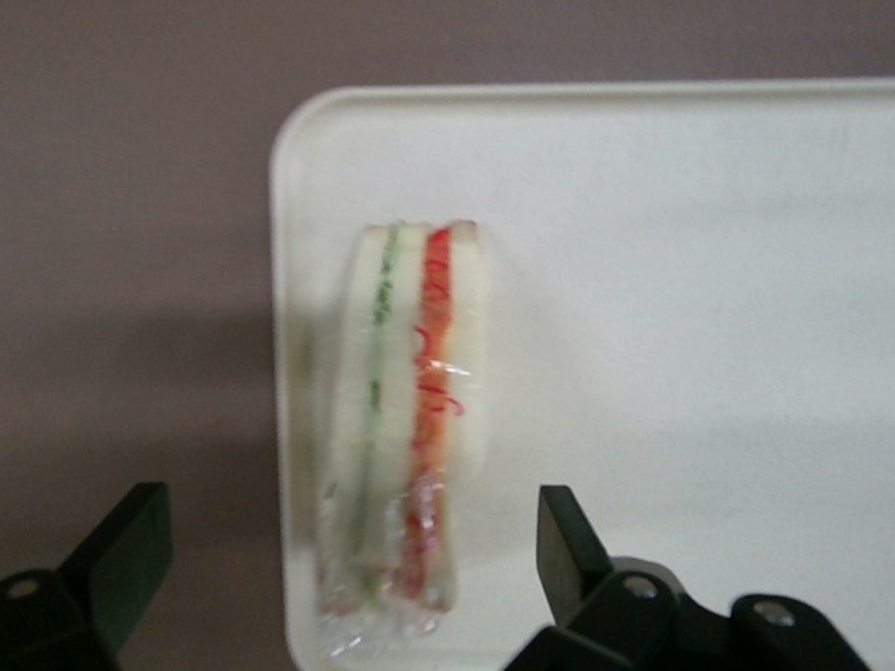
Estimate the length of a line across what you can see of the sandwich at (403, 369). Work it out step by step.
Actual span ≈ 15.1 cm
Opposite edges: (398, 634), (407, 224)
Apparent span = √((407 − 398)² + (634 − 224)²) = 410 px
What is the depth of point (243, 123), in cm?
26.5
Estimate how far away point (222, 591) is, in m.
0.288
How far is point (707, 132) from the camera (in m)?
0.252
